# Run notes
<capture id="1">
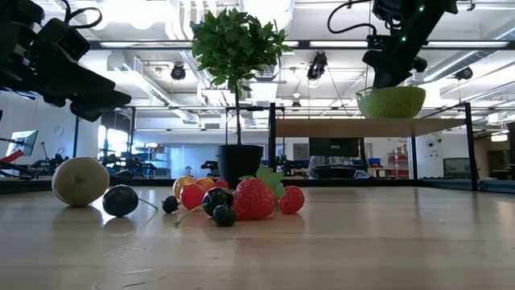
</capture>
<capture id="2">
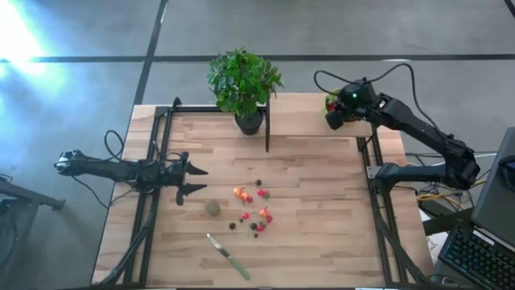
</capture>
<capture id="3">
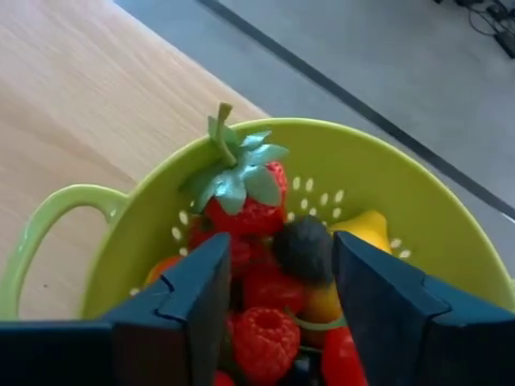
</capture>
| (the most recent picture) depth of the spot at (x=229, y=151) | 12.6 cm |
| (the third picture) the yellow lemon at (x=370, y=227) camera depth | 15.3 cm |
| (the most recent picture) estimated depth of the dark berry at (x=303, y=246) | 14.1 cm |
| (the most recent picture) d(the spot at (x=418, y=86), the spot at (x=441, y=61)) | 28.5 cm |
